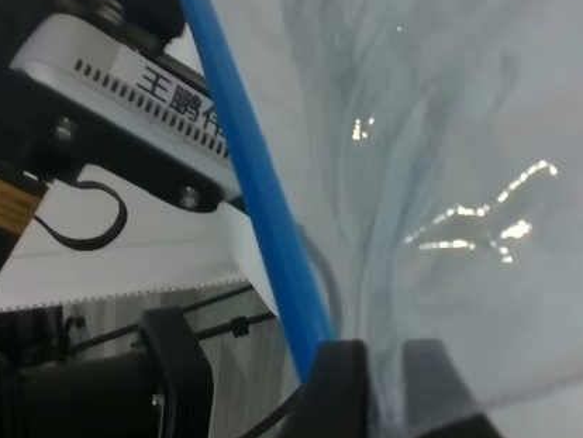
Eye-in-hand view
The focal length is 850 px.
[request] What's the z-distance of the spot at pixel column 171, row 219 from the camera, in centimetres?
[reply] 171.0 centimetres
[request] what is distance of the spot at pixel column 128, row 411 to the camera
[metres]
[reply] 0.597 metres
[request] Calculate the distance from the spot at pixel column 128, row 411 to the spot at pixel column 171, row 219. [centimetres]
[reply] 112.8 centimetres
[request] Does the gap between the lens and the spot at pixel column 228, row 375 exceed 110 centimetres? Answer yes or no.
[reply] yes
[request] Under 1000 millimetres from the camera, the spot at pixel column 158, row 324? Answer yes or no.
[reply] yes
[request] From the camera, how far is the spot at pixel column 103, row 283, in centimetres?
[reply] 175.3 centimetres
